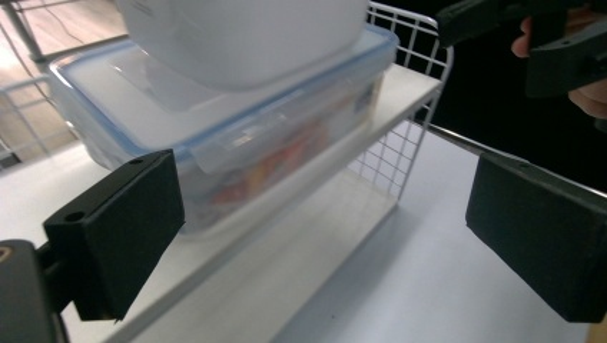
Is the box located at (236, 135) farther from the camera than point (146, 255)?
Yes.
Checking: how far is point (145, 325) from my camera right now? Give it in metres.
0.149 m.
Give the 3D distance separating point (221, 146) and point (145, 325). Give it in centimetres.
9.5 cm.
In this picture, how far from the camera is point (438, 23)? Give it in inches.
8.4 in.
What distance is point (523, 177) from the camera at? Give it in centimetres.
6.5 cm.
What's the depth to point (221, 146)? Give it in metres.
0.137 m.
